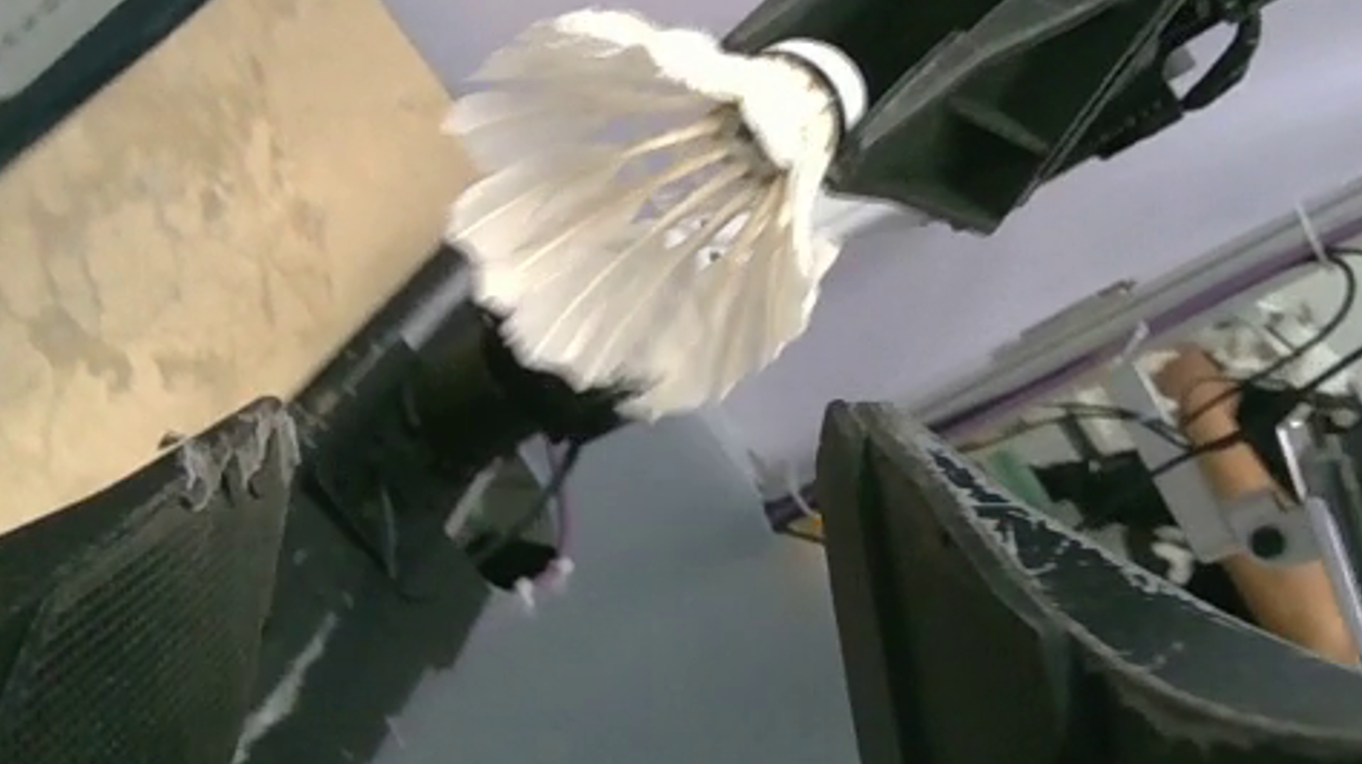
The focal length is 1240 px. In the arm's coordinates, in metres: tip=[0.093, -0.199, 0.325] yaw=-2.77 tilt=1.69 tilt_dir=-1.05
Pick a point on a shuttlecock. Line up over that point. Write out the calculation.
Shuttlecock: at (650, 145)
Where the gripper would land: below the image
Gap right in the image ~ 0.014 m
Gap up in the image ~ 0.076 m
Image right, in the arm's axes = (cos(yaw), sin(yaw)) = (cos(-2.77), sin(-2.77)) = (-0.932, -0.363)
Image up, in the arm's axes = (-sin(yaw), cos(yaw)) = (0.363, -0.932)
Move = gap right * image right + gap up * image up = 0.014 * (-0.932, -0.363) + 0.076 * (0.363, -0.932) = (0.015, -0.076) m
New position = tip + move = (0.093, -0.199) + (0.015, -0.076) = (0.108, -0.275) m
Distance to move = sqrt(0.015**2 + (-0.076)**2) = 0.077 m
Lined up to begin with (within 0.02 m)? 0.077 >= 0.02, so no
